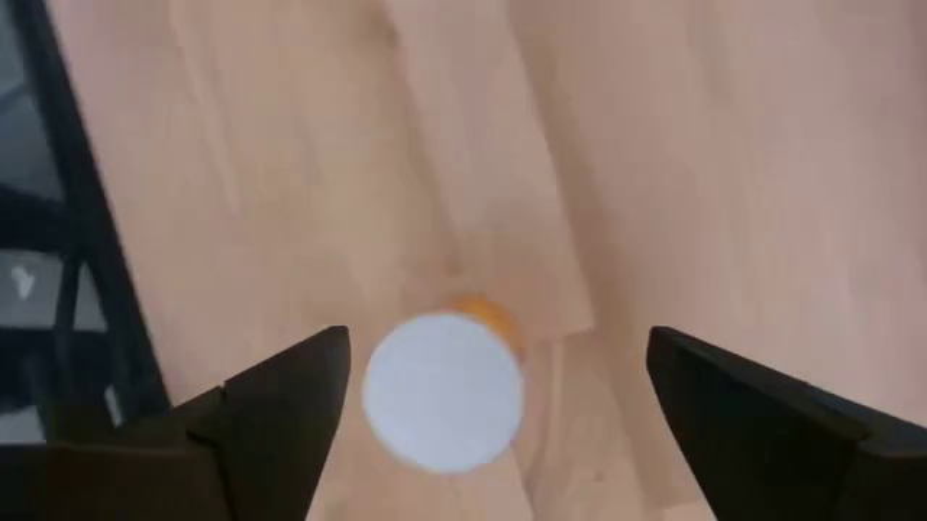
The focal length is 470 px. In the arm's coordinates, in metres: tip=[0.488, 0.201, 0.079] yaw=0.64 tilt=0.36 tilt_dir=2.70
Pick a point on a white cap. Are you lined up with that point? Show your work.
White cap: at (441, 391)
Going straight down, the gripper lands at: (510, 329)
Gap right in the image: about -0.018 m
Gap up in the image: about -0.017 m
Image right, in the arm's axes = (cos(yaw), sin(yaw)) = (cos(0.64), sin(0.64)) = (0.802, 0.597)
Image up, in the arm's axes = (-sin(yaw), cos(yaw)) = (-0.597, 0.802)
Move = gap right * image right + gap up * image up = -0.018 * (0.802, 0.597) + (-0.017) * (-0.597, 0.802) = (-0.004, -0.024) m
New position = tip + move = (0.488, 0.201) + (-0.004, -0.024) = (0.484, 0.177) m
Length of the move = sqrt((-0.004)^2 + (-0.024)^2) = 0.024 m
Lined up (within 0.02 m)? 0.024 >= 0.02, so no
